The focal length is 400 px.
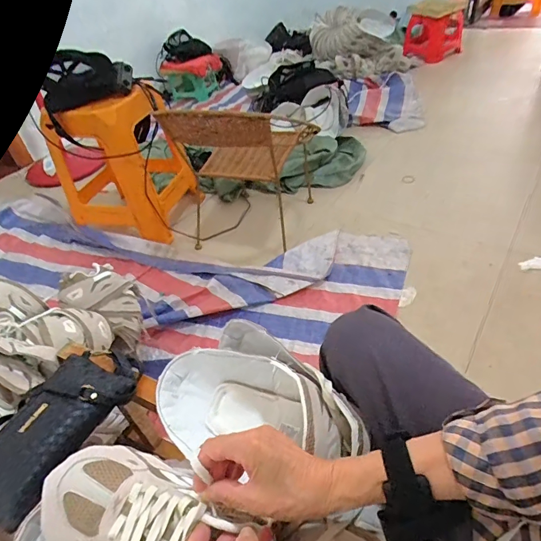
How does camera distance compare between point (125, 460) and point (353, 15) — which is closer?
point (125, 460)

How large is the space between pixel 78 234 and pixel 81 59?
1.891ft

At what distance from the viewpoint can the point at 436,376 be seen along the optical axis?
41.6cm

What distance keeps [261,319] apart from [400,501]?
75.5 cm

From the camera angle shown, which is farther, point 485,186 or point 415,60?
point 415,60

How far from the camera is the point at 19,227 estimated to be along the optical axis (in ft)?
5.058

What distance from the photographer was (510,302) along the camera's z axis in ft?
3.410

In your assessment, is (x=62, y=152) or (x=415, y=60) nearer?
(x=62, y=152)

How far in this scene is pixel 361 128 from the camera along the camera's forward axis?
5.965ft

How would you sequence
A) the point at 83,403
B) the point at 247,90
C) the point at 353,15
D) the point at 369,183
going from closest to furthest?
the point at 83,403 → the point at 369,183 → the point at 353,15 → the point at 247,90

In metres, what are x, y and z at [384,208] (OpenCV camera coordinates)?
(0.414, -0.226, 1.454)

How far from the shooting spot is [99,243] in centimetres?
138.0

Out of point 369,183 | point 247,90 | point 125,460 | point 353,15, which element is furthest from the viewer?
point 247,90

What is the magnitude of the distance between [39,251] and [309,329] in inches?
40.04

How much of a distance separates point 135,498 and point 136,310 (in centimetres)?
56.8

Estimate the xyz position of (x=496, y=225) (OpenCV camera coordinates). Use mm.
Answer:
(721, -143, 1271)

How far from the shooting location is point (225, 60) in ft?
7.773

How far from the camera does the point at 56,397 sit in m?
0.542

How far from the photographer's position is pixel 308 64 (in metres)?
1.643

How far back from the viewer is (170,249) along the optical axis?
4.337 feet

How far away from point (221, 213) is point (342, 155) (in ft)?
1.813

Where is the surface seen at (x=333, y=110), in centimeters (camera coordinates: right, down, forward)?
(27.4, -69.2, 172.5)

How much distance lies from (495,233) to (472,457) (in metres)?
1.158
